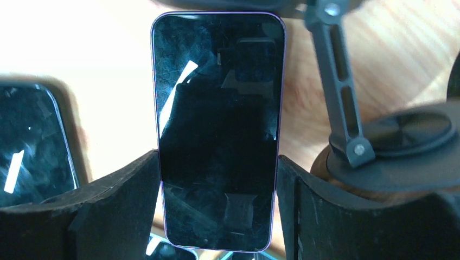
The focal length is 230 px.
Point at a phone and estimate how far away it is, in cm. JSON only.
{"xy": [218, 130], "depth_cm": 13.3}
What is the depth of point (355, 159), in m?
0.10
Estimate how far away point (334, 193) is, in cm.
8.1
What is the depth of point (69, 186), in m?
0.16
